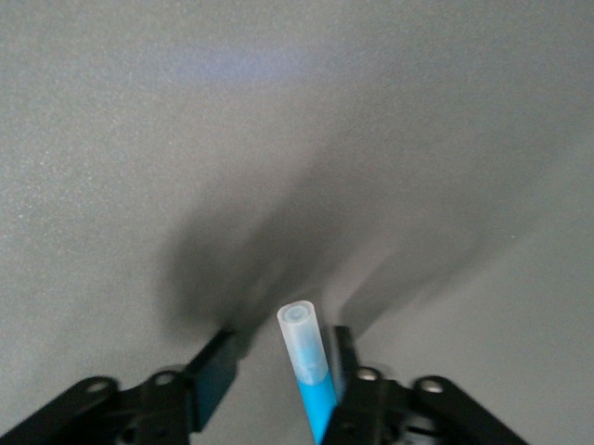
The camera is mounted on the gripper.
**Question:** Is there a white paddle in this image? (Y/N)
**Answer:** N

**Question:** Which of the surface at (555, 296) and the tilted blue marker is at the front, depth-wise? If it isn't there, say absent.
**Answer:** Of the surface at (555, 296) and the tilted blue marker, the lower depth value goes to the tilted blue marker.

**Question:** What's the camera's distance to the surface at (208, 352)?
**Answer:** From where the picture was taken, the surface at (208, 352) is about 134 mm away.

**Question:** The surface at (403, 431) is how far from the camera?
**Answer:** Measured from the camera, the surface at (403, 431) is 104 mm away.

